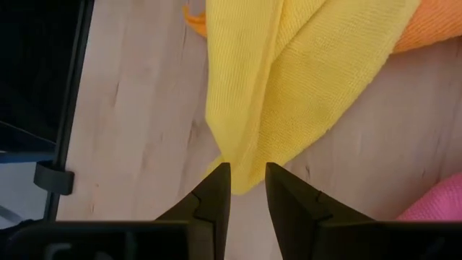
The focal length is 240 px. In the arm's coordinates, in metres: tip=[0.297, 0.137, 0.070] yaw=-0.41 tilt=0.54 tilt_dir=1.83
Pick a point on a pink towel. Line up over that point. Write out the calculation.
Pink towel: at (438, 206)
Going straight down, the gripper lands at: (276, 160)
Error right in the image ≈ 0.094 m
Error up in the image ≈ -0.023 m
Image right, in the arm's axes = (cos(yaw), sin(yaw)) = (cos(-0.41), sin(-0.41)) = (0.917, -0.399)
Image up, in the arm's axes = (-sin(yaw), cos(yaw)) = (0.399, 0.917)
Move = error right × image right + error up × image up = 0.094 × (0.917, -0.399) + (-0.023) × (0.399, 0.917) = (0.077, -0.059) m
Goal = tip + move = (0.297, 0.137) + (0.077, -0.059) = (0.374, 0.078) m
Length of the move = √(0.077² + (-0.059)²) = 0.097 m
Lined up already (within 0.02 m)? 0.097 ≥ 0.02, so no
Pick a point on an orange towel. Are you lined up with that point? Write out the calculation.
Orange towel: at (435, 24)
Going straight down, the gripper lands at: (276, 160)
Error right in the image ≈ 0.090 m
Error up in the image ≈ 0.077 m
Image right, in the arm's axes = (cos(yaw), sin(yaw)) = (cos(-0.41), sin(-0.41)) = (0.917, -0.399)
Image up, in the arm's axes = (-sin(yaw), cos(yaw)) = (0.399, 0.917)
Move = error right × image right + error up × image up = 0.090 × (0.917, -0.399) + 0.077 × (0.399, 0.917) = (0.113, 0.035) m
Goal = tip + move = (0.297, 0.137) + (0.113, 0.035) = (0.410, 0.172) m
Length of the move = √(0.113² + 0.035²) = 0.118 m
Lined up (within 0.02 m)? 0.118 ≥ 0.02, so no
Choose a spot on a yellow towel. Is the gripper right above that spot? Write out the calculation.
Yellow towel: at (300, 50)
Going straight down, the gripper lands at: (276, 160)
Error right in the image ≈ 0.019 m
Error up in the image ≈ 0.077 m
Image right, in the arm's axes = (cos(yaw), sin(yaw)) = (cos(-0.41), sin(-0.41)) = (0.917, -0.399)
Image up, in the arm's axes = (-sin(yaw), cos(yaw)) = (0.399, 0.917)
Move = error right × image right + error up × image up = 0.019 × (0.917, -0.399) + 0.077 × (0.399, 0.917) = (0.048, 0.063) m
Goal = tip + move = (0.297, 0.137) + (0.048, 0.063) = (0.345, 0.200) m
Length of the move = √(0.048² + 0.063²) = 0.079 m
Lined up (within 0.02 m)? 0.079 ≥ 0.02, so no
